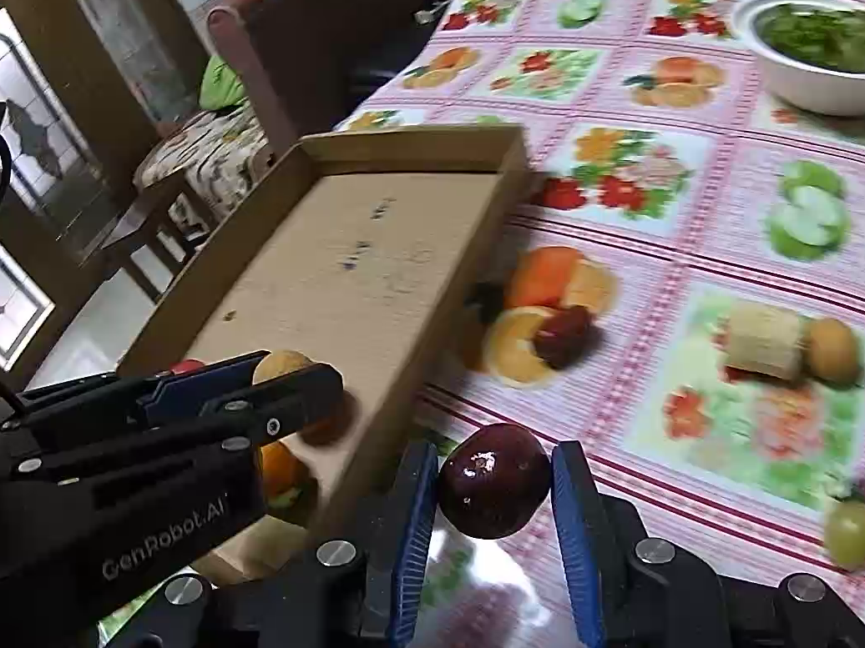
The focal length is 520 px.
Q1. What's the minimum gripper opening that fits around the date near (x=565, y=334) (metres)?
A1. Maybe 0.030 m.

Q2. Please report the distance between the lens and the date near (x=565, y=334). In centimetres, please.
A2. 22.5 cm from the camera.

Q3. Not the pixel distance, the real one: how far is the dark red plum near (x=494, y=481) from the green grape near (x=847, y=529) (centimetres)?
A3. Somewhere around 12.8 cm.

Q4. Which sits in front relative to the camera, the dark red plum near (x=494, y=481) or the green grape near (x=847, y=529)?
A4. The dark red plum, it seems.

